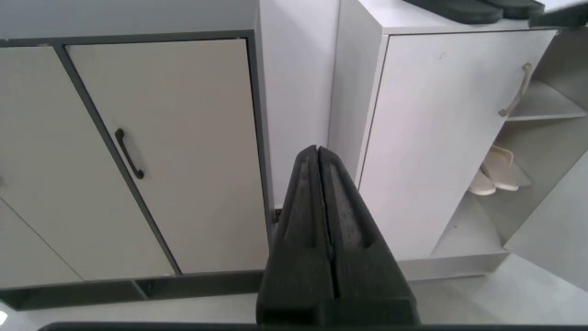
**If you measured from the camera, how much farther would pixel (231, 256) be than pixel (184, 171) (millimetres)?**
213

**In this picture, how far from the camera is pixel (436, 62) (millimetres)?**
444

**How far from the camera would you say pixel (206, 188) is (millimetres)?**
596

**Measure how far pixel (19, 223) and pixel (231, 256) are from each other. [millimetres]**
451

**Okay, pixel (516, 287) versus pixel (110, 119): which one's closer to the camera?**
pixel (110, 119)

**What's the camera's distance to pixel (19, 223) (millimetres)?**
617

